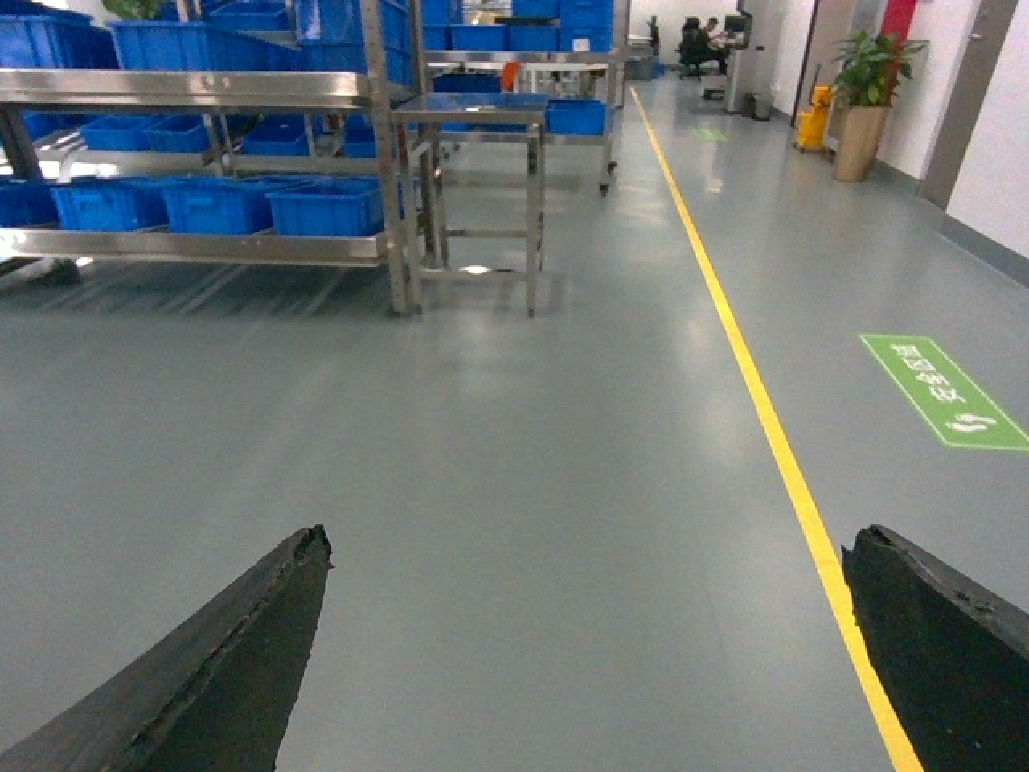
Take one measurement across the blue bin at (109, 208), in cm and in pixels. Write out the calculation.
True span ≈ 18.7 cm
Edges: (109, 180), (109, 230)
Apparent span = 230 − 180 = 50 px
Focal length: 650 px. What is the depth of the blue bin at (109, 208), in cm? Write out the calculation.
Depth = focal length × true span ÷ apparent span = 650 × 18.7 ÷ 50 = 243.1 cm
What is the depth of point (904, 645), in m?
0.087
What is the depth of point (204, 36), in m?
2.082
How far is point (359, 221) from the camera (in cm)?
234.0
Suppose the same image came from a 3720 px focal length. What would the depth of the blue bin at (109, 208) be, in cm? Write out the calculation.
Depth = focal length × true span ÷ apparent span = 3720 × 18.7 ÷ 50 = 1391.3 cm
